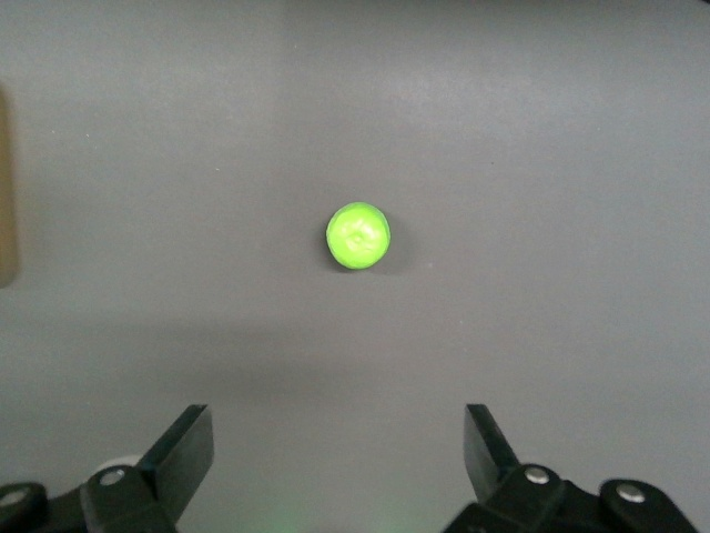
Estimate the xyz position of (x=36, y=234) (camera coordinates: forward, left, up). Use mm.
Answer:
(551, 417, 43)

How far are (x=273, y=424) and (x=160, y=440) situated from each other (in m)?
0.497

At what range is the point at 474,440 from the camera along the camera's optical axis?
0.134 metres

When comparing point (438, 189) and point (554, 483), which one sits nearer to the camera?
point (554, 483)

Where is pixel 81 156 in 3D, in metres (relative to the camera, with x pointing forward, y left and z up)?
(0.534, 0.347, 0.141)

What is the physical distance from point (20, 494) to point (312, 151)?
0.475m

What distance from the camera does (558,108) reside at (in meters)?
0.518

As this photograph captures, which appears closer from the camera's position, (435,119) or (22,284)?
(435,119)

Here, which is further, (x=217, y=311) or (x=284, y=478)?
(x=284, y=478)

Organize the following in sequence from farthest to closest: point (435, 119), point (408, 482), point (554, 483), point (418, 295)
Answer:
point (408, 482)
point (418, 295)
point (435, 119)
point (554, 483)

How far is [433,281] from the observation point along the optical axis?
0.555 meters

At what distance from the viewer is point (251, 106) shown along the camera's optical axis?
1.711ft

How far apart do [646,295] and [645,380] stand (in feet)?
0.384

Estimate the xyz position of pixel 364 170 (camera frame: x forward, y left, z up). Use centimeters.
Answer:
(53.3, -0.8, 12.1)

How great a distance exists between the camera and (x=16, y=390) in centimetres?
58.7

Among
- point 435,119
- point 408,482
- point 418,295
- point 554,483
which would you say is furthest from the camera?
point 408,482

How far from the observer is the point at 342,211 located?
1.610ft

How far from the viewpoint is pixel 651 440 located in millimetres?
587

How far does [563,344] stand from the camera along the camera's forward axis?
566 mm

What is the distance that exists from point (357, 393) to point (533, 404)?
23.9 centimetres

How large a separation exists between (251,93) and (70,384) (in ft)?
1.515

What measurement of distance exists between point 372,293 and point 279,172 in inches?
7.59

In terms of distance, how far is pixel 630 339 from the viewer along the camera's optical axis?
0.564m
